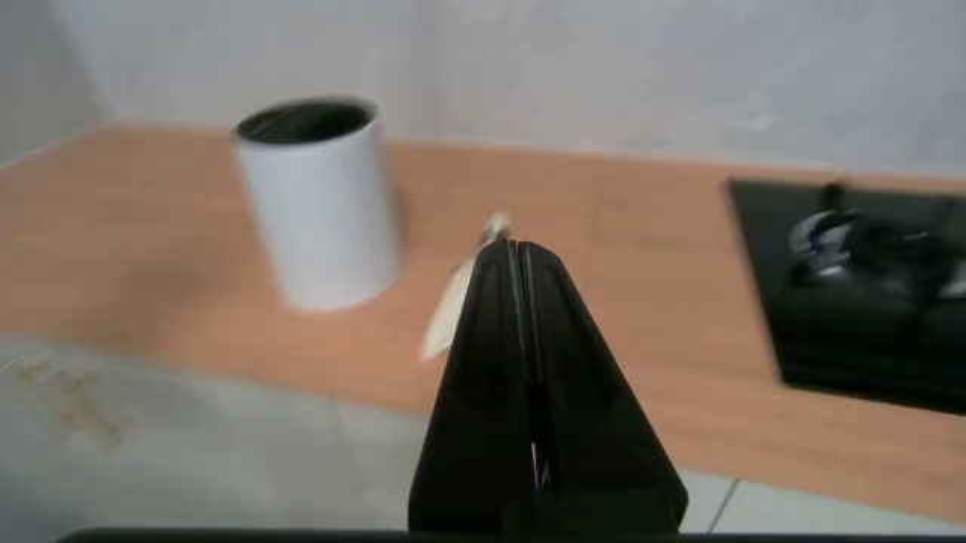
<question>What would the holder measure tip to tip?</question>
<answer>8.9 in.</answer>
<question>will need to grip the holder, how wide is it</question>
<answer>5.3 in.</answer>
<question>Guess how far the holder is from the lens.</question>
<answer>18.0 in.</answer>
